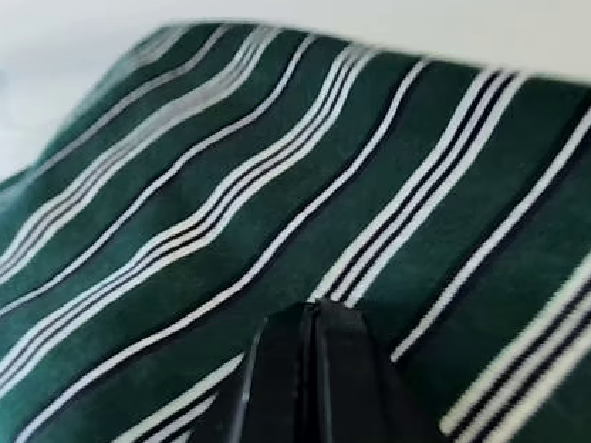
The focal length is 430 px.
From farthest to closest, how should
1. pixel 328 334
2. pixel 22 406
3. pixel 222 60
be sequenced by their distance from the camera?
pixel 222 60 → pixel 22 406 → pixel 328 334

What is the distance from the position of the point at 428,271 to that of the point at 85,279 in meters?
0.096

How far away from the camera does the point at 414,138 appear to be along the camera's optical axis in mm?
122

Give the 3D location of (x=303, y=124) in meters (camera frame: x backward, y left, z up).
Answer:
(-0.143, -0.003, 0.031)

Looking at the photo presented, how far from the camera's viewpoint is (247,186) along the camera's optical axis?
13.5 cm

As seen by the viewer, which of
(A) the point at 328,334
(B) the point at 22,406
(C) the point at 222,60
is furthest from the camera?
(C) the point at 222,60

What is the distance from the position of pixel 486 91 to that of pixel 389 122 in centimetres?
2.8

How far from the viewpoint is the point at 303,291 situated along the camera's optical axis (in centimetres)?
10.8

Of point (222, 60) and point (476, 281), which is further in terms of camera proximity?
point (222, 60)

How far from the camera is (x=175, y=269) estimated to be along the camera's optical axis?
4.82 inches

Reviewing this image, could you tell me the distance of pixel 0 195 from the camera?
0.169m

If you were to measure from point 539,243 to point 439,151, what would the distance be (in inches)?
1.46

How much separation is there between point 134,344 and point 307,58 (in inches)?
4.36

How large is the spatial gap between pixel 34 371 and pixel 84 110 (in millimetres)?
116

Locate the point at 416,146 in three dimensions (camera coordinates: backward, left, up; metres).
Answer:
(-0.120, -0.034, 0.021)

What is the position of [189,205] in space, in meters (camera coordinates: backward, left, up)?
(-0.136, 0.032, 0.005)

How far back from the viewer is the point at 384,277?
103 millimetres

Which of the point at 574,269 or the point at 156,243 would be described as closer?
the point at 574,269

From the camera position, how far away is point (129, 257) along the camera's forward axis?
5.07 inches

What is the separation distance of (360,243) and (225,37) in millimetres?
117

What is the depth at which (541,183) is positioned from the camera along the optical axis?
0.099 metres

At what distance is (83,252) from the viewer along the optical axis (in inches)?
5.41
